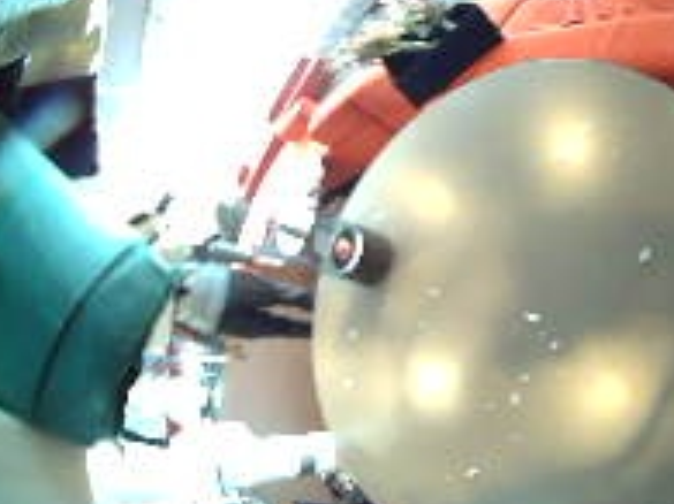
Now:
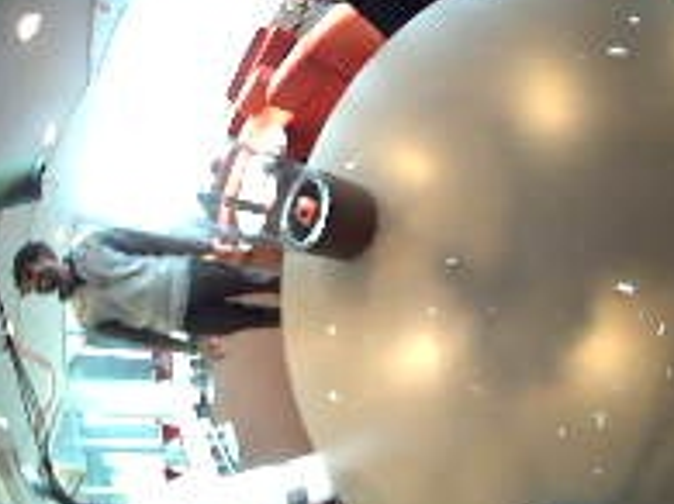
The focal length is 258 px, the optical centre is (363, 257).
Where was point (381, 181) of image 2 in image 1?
[404, 230]
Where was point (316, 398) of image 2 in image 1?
[334, 389]
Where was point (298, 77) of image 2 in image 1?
[338, 118]
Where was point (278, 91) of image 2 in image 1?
[318, 128]
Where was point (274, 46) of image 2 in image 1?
[315, 78]
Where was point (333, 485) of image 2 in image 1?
[337, 459]
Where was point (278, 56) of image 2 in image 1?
[318, 89]
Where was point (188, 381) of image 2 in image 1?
[198, 382]
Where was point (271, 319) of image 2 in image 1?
[294, 329]
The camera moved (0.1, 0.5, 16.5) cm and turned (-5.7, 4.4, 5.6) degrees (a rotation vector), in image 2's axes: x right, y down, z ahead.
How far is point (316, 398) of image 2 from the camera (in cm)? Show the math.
Match in image 1: (334, 389)
Lens distortion: too large to triangulate
Depth by eye ≈ 41.4 cm
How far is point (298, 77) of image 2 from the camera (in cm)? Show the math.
Match in image 1: (338, 118)
Lens distortion: too large to triangulate
Depth by eye ≈ 126.3 cm
